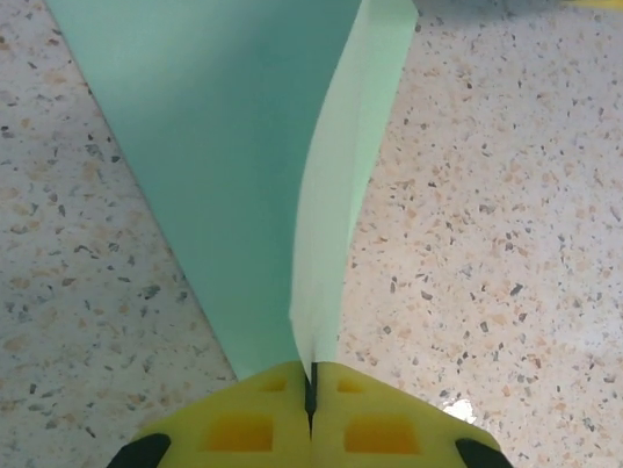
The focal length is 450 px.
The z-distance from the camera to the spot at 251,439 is 7.1 cm.
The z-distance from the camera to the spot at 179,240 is 12.4 cm.
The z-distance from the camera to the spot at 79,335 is 11.4 cm.
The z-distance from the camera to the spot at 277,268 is 13.1 cm.
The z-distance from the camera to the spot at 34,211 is 11.5 cm.
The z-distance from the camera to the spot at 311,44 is 14.4 cm.
